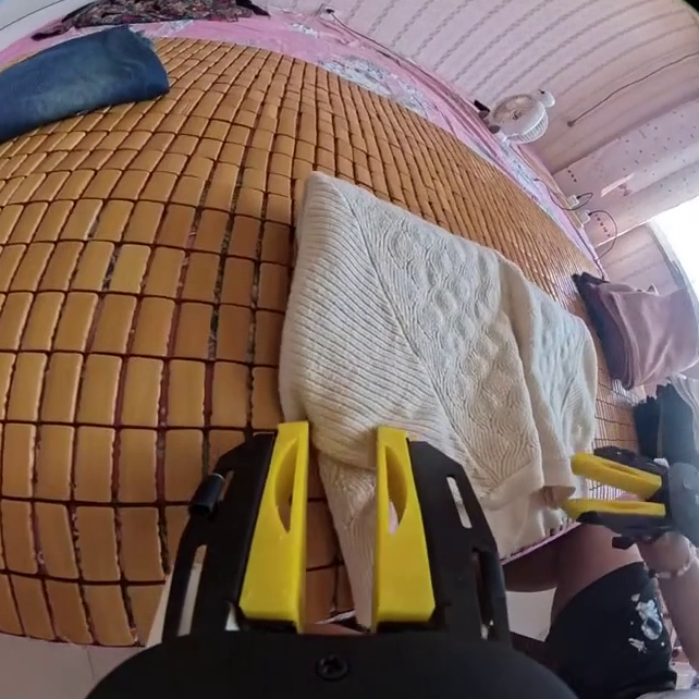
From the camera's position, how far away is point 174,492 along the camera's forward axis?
12.5cm

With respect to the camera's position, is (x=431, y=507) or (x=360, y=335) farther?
(x=360, y=335)

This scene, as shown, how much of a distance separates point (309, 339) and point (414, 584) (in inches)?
5.01

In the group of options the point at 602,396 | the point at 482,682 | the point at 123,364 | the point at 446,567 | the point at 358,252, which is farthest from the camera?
the point at 602,396

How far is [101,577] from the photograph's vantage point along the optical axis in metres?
0.088

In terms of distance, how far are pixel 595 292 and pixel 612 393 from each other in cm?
24.1

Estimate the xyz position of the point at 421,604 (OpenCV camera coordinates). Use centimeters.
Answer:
(1.6, 5.4, 5.0)

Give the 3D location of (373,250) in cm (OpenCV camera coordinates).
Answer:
(1.6, -6.5, 19.9)

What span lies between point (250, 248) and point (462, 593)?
222 millimetres

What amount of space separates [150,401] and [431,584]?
0.496 ft

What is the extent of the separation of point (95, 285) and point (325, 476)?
0.580 feet

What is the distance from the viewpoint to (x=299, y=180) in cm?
26.8

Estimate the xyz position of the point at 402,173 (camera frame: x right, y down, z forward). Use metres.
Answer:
(0.068, -0.237, 0.382)

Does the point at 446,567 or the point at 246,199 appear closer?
the point at 446,567

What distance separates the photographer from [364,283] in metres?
0.186

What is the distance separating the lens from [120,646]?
0.248ft

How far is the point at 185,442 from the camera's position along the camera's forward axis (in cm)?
13.8

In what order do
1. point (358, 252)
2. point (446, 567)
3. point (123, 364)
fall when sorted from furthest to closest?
point (358, 252) → point (123, 364) → point (446, 567)

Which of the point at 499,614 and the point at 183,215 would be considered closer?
the point at 499,614

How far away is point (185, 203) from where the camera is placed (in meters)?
0.198

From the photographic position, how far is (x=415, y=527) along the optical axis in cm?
7.0

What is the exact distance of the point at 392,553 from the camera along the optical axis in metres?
0.063

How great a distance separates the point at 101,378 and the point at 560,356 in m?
0.423
